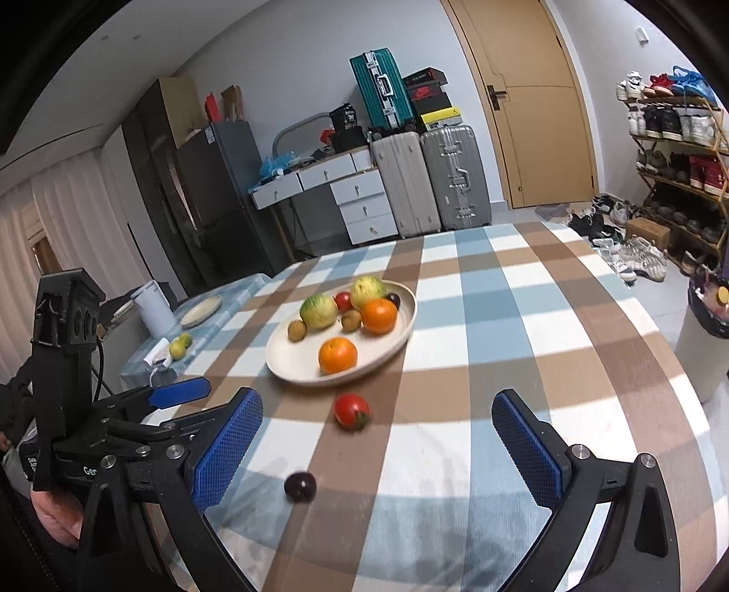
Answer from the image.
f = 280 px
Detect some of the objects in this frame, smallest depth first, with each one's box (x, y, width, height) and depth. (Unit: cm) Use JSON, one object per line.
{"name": "dark purple fruit", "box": [284, 472, 33, 31], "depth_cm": 17.1}
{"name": "red tomato", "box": [334, 393, 36, 38], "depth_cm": 22.0}
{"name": "orange fruit", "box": [318, 337, 40, 37], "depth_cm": 27.5}
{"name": "orange fruit", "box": [361, 299, 37, 36], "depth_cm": 31.4}
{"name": "white plate", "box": [266, 281, 151, 106], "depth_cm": 33.2}
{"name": "small brown fruit", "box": [341, 310, 20, 23], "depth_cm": 34.3}
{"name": "green yellow fruit", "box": [350, 276, 37, 35], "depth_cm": 35.4}
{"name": "green yellow fruit", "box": [299, 294, 39, 36], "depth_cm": 35.8}
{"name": "green yellow fruit", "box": [287, 320, 21, 22], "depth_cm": 36.5}
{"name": "red tomato", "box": [334, 291, 19, 22], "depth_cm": 39.0}
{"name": "green yellow fruit", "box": [169, 339, 18, 22], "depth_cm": 66.0}
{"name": "white pitcher", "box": [131, 280, 46, 59], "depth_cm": 90.2}
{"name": "white plate", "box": [180, 295, 43, 34], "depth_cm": 92.3}
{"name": "silver suitcase", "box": [421, 125, 71, 105], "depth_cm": 150.3}
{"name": "silver suitcase", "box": [372, 132, 70, 105], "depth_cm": 158.2}
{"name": "white desk", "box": [252, 147, 146, 98], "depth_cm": 171.9}

